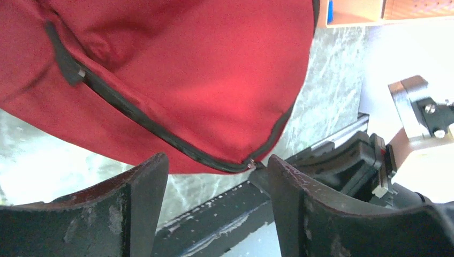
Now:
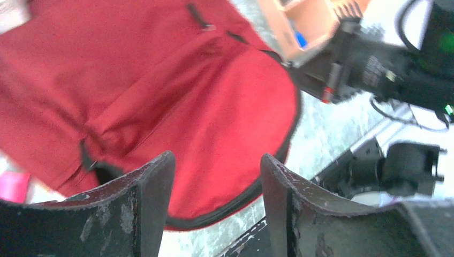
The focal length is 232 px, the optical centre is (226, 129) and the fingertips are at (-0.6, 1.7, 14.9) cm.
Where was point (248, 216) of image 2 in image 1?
[195, 195]
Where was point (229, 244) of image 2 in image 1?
[165, 222]
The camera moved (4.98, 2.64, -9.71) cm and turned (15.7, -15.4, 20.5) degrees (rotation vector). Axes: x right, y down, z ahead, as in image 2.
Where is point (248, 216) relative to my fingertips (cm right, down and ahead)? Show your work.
Same point in image 1: (195, 195)
Lens distortion: small
Without the rotation = (195, 195) rotated by (-15.7, 15.4, -20.5) degrees = (298, 268)
Shift in y = 268 - 216 = 52 px
Pixels from centre = 268 - 129 = 139 px
Depth = (focal length * move down - pixels from centre * move ahead) / shift = (232 * 2.64 - 139 * (-9.71)) / 52 = (612.48 - (-1349.69)) / 52 = 1962.17 / 52 = 37.7 cm
Right of the camera = (x - centre x) * depth / focal length = (248 - 226) * 37.7 / 232 = 3.6 cm
Down from the camera = (y - centre y) * depth / focal length = (216 - 129) * 37.7 / 232 = 14.1 cm
Offset = (right, down, depth) - fingertips = (3.6, 14.1, 37.7) - (-0.6, 1.7, 14.9) = (4.2, 12.4, 22.8) cm
Between the fingers? no
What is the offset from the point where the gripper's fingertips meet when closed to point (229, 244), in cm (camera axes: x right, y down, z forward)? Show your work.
Same point in image 1: (165, 222)
Lens distortion: small
Without the rotation = (165, 222) rotated by (-15.7, 15.4, -20.5) degrees = (277, 311)
Shift in y = 311 - 244 = 67 px
Pixels from centre = 311 - 129 = 182 px
Depth = (focal length * move down - pixels from centre * move ahead) / shift = (232 * 2.64 - 182 * (-9.71)) / 67 = (612.48 - (-1767.22)) / 67 = 2379.7 / 67 = 35.5 cm
Right of the camera: about 0.6 cm
Down from the camera: about 17.7 cm
Offset = (right, down, depth) - fingertips = (0.6, 17.7, 35.5) - (-0.6, 1.7, 14.9) = (1.2, 16.0, 20.6) cm
Between the fingers? no
